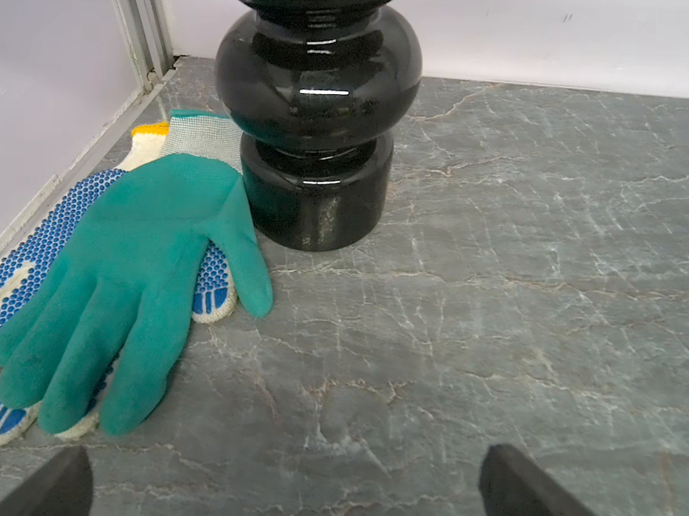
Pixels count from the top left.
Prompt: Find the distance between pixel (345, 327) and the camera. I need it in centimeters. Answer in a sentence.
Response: Pixel (345, 327) appears at a camera distance of 21.8 cm.

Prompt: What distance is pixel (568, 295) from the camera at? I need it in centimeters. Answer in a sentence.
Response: Pixel (568, 295) is at a depth of 24.3 cm.

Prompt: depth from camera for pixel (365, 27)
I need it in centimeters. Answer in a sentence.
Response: The z-distance from the camera to pixel (365, 27) is 18.3 cm.

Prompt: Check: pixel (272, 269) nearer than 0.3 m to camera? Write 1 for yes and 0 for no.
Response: 1

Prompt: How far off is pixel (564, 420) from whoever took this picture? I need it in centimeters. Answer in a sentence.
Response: The camera sees pixel (564, 420) at a depth of 19.9 cm.

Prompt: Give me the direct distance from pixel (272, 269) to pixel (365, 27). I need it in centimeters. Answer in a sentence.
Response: Measured point to point, pixel (272, 269) and pixel (365, 27) are 12.9 cm apart.

